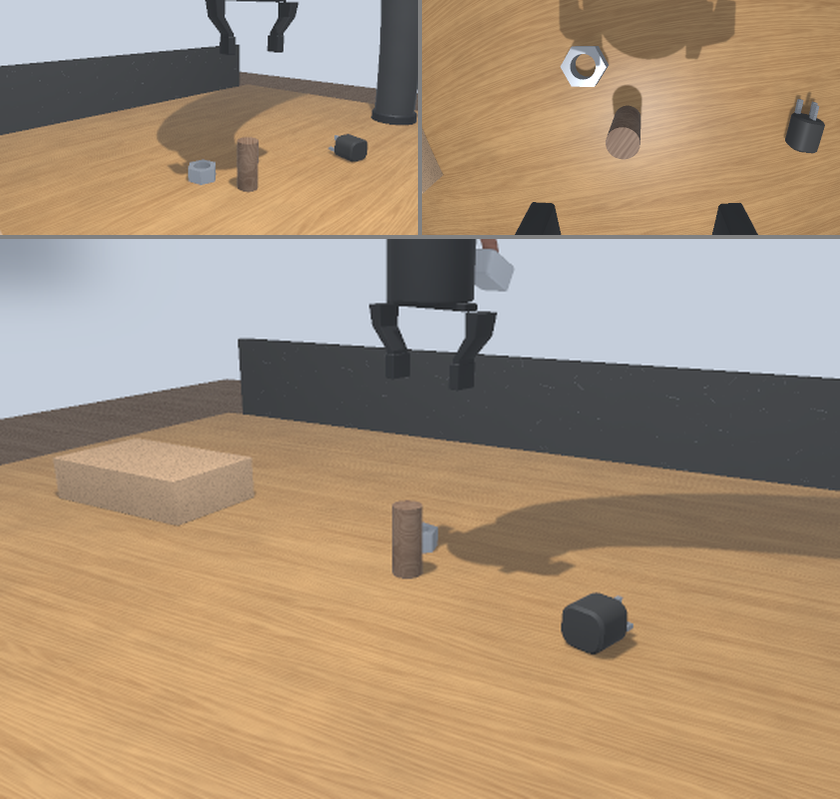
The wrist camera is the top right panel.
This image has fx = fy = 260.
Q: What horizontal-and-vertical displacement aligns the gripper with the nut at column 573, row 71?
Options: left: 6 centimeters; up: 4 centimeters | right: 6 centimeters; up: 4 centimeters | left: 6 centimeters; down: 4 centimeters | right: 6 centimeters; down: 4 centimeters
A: left: 6 centimeters; up: 4 centimeters
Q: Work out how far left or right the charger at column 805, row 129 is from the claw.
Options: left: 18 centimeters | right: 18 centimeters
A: right: 18 centimeters
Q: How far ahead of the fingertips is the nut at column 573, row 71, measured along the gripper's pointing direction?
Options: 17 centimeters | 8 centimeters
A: 17 centimeters
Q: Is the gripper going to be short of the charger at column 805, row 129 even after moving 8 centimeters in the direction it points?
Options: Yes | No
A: Yes
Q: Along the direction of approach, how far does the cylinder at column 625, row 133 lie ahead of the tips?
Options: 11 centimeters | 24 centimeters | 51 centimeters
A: 11 centimeters
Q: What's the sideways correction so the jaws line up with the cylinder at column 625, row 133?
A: Left: 1 centimeter.
